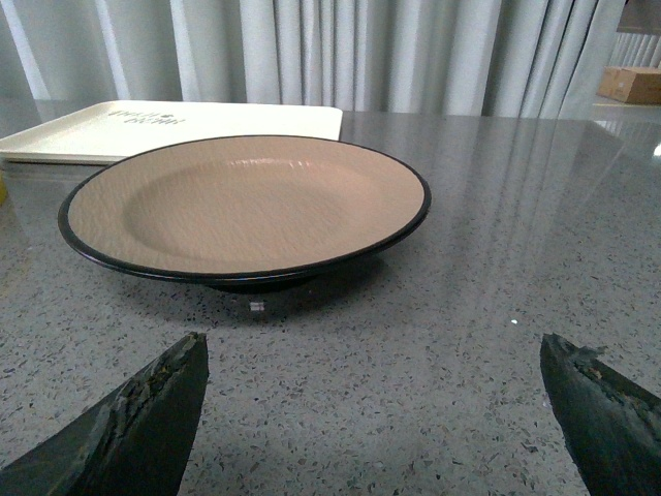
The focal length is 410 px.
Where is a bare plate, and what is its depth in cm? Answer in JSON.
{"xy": [244, 209], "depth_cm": 29.9}
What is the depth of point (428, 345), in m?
0.21
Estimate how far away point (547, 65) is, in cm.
63.8
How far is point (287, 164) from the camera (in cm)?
34.2
